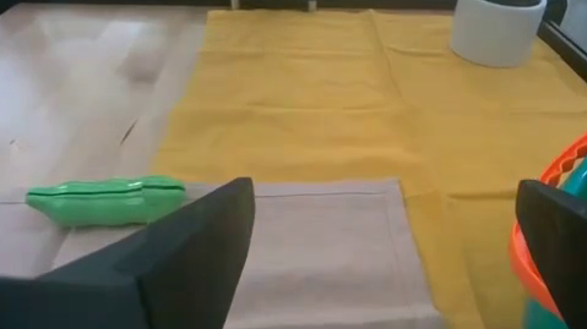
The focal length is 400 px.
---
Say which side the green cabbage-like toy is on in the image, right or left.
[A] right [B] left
[B]
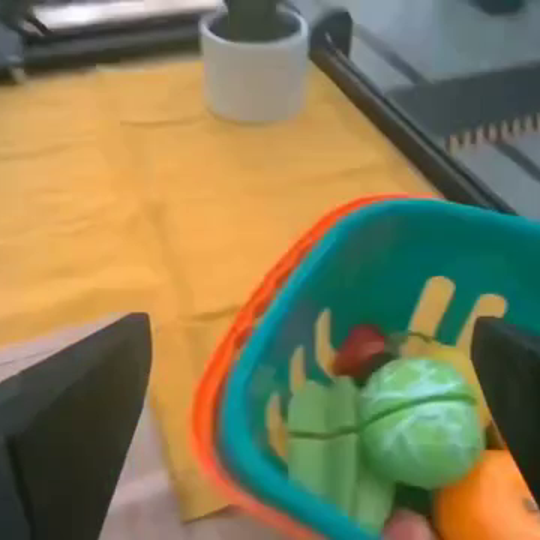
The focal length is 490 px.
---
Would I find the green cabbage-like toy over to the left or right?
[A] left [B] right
[B]
